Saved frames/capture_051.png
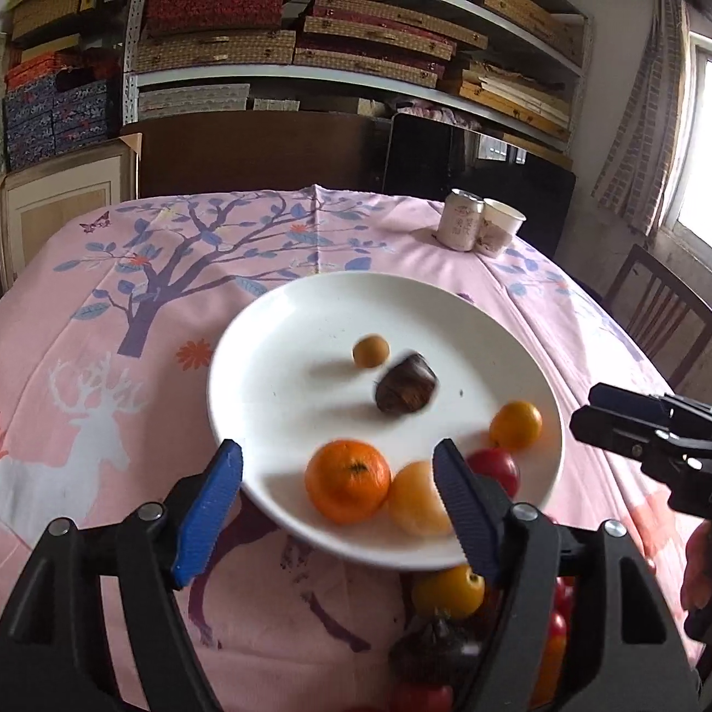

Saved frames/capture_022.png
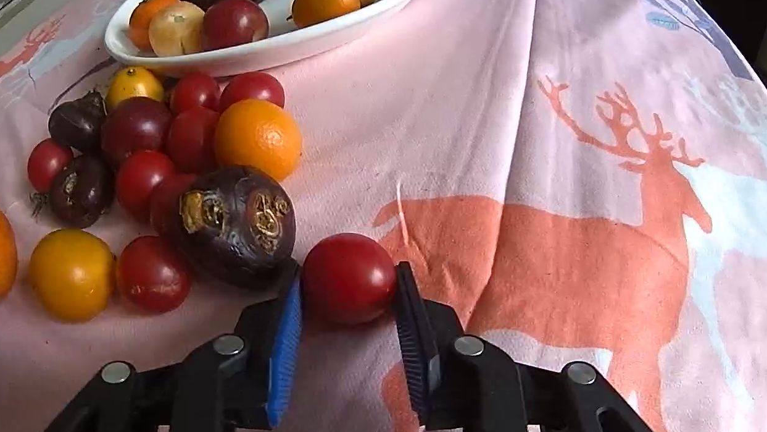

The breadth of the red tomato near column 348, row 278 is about 28 millimeters.
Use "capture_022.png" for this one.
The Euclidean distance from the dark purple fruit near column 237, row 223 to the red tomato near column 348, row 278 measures 40 millimeters.
